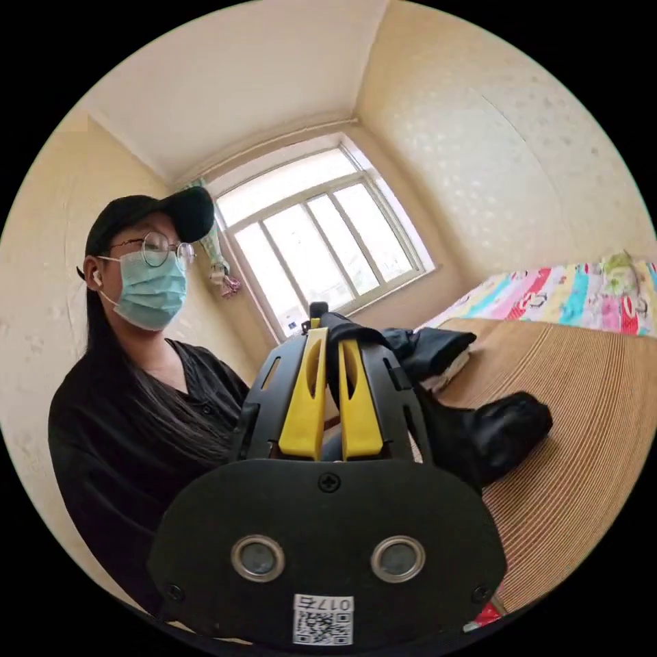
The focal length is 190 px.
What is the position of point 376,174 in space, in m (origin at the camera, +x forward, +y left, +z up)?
(1.657, -0.530, 1.781)

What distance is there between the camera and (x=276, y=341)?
180.4cm

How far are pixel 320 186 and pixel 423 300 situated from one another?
1.696 meters

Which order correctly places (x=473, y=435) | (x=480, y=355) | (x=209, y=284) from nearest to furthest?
(x=473, y=435) < (x=480, y=355) < (x=209, y=284)

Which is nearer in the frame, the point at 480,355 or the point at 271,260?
the point at 480,355

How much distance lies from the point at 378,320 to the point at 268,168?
2203 millimetres

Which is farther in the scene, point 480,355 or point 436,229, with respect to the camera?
point 436,229

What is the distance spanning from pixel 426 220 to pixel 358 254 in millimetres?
865

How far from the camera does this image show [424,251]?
1780 millimetres

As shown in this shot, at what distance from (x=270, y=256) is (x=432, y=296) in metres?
1.722

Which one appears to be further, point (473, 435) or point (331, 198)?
point (331, 198)

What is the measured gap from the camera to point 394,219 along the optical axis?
1.853 meters

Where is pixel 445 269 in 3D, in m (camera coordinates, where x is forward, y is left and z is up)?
(1.758, -1.260, 0.696)

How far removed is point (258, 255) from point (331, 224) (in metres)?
0.845

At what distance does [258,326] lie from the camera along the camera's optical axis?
176.5cm

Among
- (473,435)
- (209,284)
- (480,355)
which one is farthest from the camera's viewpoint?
(209,284)

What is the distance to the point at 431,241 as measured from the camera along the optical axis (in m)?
1.727

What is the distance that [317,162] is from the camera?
174.6cm

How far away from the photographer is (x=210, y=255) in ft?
4.819

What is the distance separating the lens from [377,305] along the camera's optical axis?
181.2cm

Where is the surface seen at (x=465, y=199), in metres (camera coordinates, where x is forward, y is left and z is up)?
(1.191, -1.226, 1.209)

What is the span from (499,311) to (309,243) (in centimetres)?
175.6

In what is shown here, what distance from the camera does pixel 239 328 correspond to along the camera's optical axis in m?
1.736
